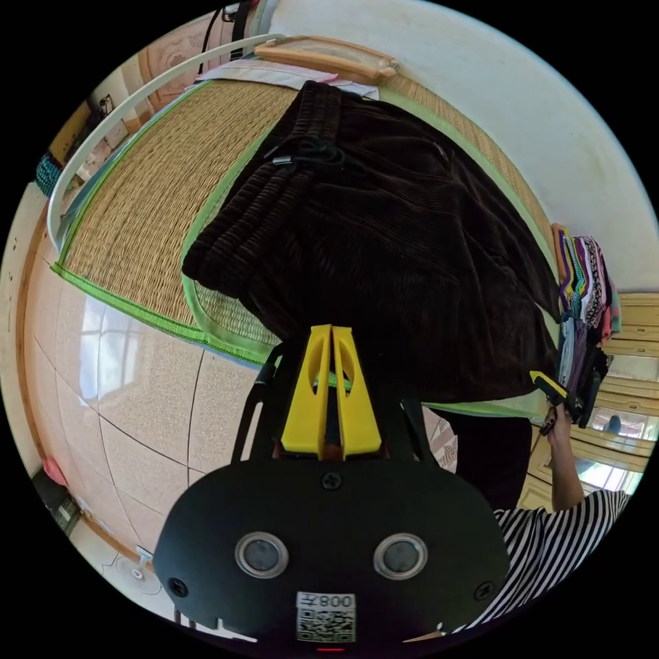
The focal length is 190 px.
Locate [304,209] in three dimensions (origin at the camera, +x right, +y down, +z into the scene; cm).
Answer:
(-2.7, -12.7, 17.0)

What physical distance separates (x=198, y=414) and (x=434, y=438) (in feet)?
4.460

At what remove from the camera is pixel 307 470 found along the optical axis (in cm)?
4.9

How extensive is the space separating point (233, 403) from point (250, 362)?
699 millimetres

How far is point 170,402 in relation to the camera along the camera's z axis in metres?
0.660

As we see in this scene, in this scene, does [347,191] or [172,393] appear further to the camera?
[172,393]

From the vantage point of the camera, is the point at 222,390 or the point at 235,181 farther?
the point at 222,390

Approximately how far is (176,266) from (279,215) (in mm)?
132

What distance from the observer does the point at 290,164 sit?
156mm

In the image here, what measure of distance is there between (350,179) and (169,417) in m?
1.071

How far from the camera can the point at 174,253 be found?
166mm

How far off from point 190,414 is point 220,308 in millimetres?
825

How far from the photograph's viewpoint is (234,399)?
0.746 meters

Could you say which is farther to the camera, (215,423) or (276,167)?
(215,423)

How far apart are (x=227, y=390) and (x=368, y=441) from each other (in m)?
0.839

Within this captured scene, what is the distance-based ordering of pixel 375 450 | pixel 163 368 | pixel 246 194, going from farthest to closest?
pixel 163 368, pixel 246 194, pixel 375 450

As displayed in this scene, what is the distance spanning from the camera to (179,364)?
67.2cm

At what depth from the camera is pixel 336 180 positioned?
0.174 metres

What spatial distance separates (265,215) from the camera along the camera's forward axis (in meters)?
0.155

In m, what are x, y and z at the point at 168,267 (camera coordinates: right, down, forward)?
(-0.187, -0.078, 0.165)

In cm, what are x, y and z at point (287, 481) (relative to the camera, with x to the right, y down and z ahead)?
(-1.3, 4.3, 4.6)

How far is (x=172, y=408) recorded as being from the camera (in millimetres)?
663

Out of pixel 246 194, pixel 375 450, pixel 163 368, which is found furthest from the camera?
pixel 163 368
